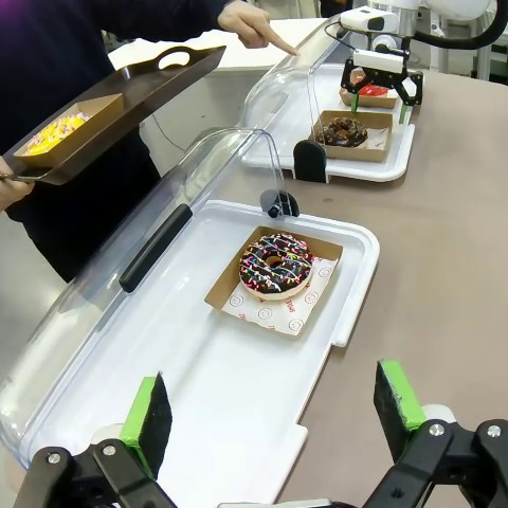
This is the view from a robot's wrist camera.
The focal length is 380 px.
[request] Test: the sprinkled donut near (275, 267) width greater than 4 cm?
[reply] yes
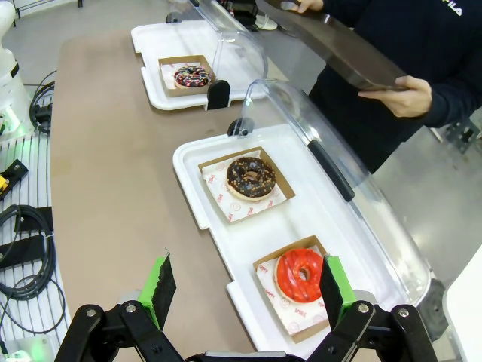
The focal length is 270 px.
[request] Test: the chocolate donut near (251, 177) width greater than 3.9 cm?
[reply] yes
